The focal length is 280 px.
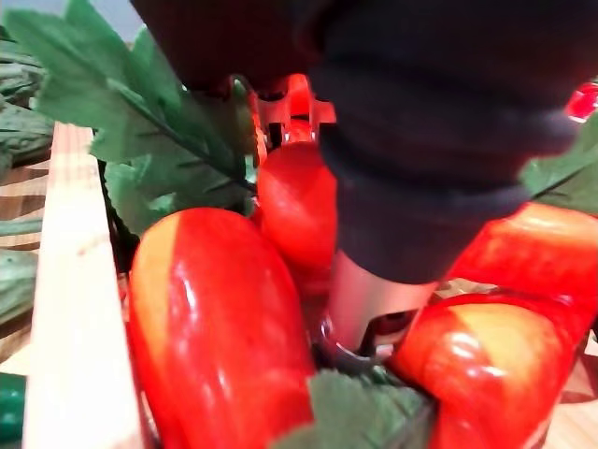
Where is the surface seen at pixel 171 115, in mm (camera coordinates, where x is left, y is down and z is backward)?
(43, -38, -90)

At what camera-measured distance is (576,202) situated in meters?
0.104

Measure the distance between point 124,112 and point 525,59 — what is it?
0.092 meters

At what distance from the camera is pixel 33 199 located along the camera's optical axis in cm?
17.9

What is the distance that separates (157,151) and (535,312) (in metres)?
0.127

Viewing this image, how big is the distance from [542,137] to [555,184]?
0.088m

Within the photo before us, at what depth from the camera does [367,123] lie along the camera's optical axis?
0.160 feet

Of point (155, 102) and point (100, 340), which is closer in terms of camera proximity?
point (100, 340)

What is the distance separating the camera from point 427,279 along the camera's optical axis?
0.215 ft

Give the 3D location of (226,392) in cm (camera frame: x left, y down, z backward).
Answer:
(1.6, 3.2, -5.8)

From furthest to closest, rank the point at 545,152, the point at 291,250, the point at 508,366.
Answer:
the point at 291,250, the point at 508,366, the point at 545,152

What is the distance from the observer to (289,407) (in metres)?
0.060

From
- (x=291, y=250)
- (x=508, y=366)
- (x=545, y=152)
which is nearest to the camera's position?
(x=545, y=152)

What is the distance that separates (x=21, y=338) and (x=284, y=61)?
138 mm

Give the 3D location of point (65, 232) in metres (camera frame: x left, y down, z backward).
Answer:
(0.073, 0.000, -0.086)

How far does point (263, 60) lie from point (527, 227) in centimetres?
9.2

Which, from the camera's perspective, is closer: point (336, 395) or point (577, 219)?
point (336, 395)

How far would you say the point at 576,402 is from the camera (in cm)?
11.4

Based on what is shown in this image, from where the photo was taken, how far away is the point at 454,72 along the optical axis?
0.134 feet

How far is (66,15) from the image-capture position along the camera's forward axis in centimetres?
6.5

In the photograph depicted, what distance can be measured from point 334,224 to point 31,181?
0.226m

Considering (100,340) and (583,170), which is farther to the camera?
(583,170)

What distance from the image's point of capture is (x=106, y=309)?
0.067 meters
